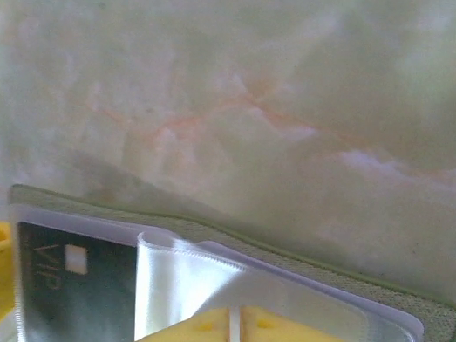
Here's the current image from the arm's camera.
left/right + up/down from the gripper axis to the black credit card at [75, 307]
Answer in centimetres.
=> left 6.1 centimetres; down 2.4 centimetres
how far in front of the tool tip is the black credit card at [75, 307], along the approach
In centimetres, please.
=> 3.1 centimetres
